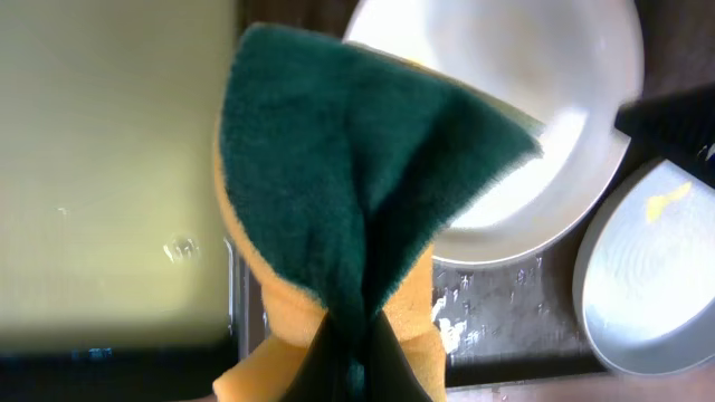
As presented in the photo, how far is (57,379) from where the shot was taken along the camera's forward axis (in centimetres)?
19.9

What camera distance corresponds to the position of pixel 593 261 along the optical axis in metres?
0.274

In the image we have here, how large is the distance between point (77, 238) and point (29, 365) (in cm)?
8.1

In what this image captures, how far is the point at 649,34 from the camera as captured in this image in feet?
0.785

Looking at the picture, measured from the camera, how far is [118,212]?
0.194 metres

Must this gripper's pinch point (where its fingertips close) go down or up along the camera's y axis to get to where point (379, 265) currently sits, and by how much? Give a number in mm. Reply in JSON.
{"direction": "up", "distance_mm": 18}

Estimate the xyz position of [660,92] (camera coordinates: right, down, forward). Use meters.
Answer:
(0.212, -0.077, 0.251)

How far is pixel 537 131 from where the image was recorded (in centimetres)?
23.2

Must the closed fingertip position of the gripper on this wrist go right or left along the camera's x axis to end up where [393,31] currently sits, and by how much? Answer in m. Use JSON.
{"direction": "right", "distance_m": 0.021}

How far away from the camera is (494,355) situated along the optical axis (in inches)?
10.85

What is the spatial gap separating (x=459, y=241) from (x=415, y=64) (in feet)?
0.386

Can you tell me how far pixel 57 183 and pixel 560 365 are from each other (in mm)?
366

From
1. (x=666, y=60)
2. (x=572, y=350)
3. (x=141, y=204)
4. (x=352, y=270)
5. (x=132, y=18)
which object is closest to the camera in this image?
(x=352, y=270)

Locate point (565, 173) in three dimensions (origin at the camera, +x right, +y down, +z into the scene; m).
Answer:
(0.144, -0.020, 0.250)

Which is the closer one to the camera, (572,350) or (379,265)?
(379,265)

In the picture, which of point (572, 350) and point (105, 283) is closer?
point (105, 283)

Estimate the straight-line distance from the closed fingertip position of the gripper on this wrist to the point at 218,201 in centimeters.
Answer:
13.8

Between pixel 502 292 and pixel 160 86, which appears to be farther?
pixel 502 292

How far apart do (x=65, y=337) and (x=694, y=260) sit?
455 millimetres

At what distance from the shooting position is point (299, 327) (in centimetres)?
10.3

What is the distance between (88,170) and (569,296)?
0.329 meters

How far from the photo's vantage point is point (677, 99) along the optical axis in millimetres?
194

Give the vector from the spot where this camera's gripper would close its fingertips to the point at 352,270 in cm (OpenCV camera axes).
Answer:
(0.0, -1.7, -0.7)

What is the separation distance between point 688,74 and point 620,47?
0.227 feet

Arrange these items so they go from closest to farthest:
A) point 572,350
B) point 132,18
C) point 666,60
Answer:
point 132,18 → point 666,60 → point 572,350

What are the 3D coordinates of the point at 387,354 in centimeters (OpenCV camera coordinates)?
(0.5, 2.9, 6.8)

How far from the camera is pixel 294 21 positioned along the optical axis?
0.191 m
